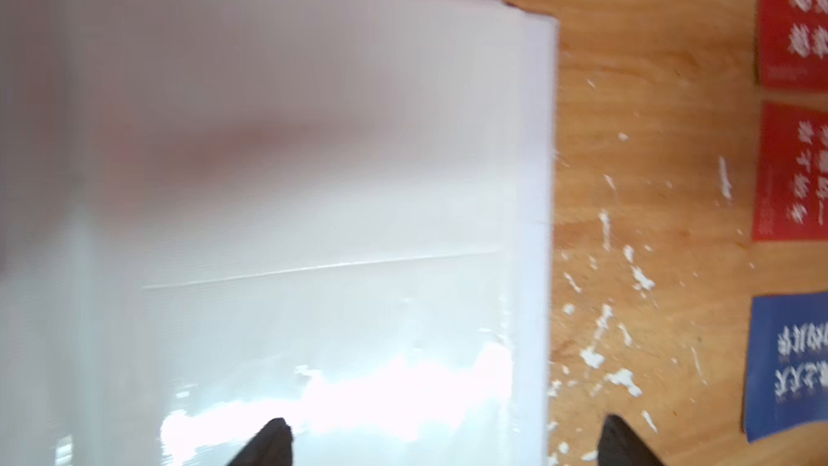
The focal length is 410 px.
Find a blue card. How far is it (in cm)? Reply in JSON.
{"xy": [811, 330], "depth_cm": 32.9}
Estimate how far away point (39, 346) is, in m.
0.14
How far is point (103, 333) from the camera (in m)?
0.15
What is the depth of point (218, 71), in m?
0.16
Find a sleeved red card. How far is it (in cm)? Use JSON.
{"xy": [823, 0], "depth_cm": 30.5}
